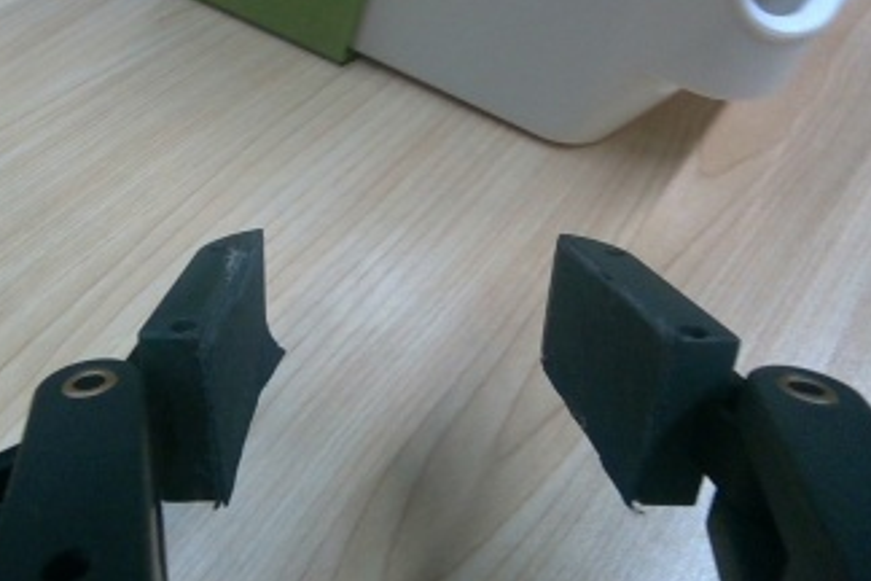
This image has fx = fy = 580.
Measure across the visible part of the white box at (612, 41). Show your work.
Actual size ≈ 13.5 cm
Edges: (356, 41), (810, 41)
Size in the image = 810 − 356 = 454 px
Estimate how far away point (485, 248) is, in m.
0.17
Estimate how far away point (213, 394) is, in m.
0.07
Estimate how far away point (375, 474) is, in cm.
13.4
